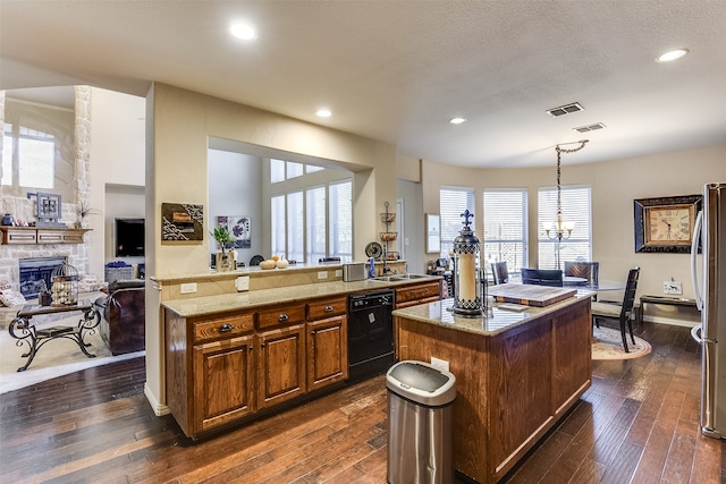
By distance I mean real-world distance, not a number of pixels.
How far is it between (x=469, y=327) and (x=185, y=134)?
281cm

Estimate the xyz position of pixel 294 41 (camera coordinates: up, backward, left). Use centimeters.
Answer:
(134, -228, 46)

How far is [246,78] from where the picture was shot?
282cm

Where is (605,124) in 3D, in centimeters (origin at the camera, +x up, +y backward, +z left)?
(140, -404, -288)

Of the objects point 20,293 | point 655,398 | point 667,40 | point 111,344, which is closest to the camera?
point 667,40

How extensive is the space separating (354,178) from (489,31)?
297 cm

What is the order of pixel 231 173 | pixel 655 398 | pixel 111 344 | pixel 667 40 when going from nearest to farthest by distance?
pixel 667 40
pixel 655 398
pixel 111 344
pixel 231 173

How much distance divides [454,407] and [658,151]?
19.5 feet

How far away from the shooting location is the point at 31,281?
22.0 feet

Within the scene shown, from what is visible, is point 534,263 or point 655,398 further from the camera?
point 534,263

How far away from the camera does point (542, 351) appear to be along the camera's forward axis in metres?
2.31

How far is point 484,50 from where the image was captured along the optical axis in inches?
94.8

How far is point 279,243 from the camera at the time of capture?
9.17 meters

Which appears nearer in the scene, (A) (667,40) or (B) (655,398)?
(A) (667,40)

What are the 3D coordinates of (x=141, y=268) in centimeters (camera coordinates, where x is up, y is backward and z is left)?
(-66, -859, 561)

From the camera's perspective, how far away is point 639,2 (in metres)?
1.92

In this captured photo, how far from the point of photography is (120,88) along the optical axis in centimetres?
304

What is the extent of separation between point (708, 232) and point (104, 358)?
19.9 ft

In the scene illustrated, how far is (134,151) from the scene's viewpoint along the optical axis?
8.20m

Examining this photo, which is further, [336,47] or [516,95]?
[516,95]

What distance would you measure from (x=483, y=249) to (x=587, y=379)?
3972 millimetres

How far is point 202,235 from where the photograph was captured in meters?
3.10

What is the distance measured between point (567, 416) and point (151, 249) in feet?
12.2
